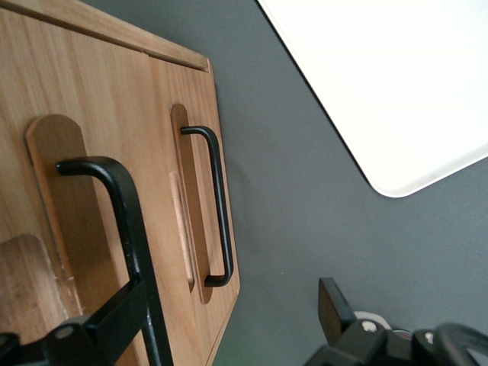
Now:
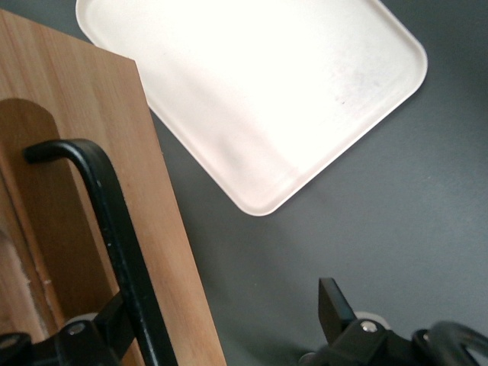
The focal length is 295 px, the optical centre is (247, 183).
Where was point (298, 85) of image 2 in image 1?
[474, 68]
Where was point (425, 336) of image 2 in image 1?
on the gripper
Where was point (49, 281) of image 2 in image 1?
moved
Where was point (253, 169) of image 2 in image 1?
[394, 149]
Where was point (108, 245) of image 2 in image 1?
on the gripper
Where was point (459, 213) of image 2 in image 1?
out of view
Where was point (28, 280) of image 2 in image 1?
moved
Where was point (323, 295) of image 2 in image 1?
on the gripper
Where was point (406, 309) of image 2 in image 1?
out of view
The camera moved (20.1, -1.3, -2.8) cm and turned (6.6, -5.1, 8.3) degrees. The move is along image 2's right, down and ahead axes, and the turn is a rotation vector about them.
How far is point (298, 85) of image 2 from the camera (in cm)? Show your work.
Same point in image 1: (474, 68)
Lens distortion: small
Corrected for the turn = (474, 68) rotated by (-6.6, 5.1, -8.3) degrees = (489, 65)
Shift in x = 489 - 298 = 191 px
Pixels from centre = 489 - 247 = 242 px
Depth = (focal length * move right - pixels from centre * move ahead) / shift = (295 * 20.1 - 242 * (-2.8)) / 191 = (5929.5 - (-677.6)) / 191 = 6607.1 / 191 = 34.6 cm
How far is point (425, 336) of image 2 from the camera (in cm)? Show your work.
Same point in image 1: it moves with the camera, so can't triangulate
Depth: about 8.9 cm
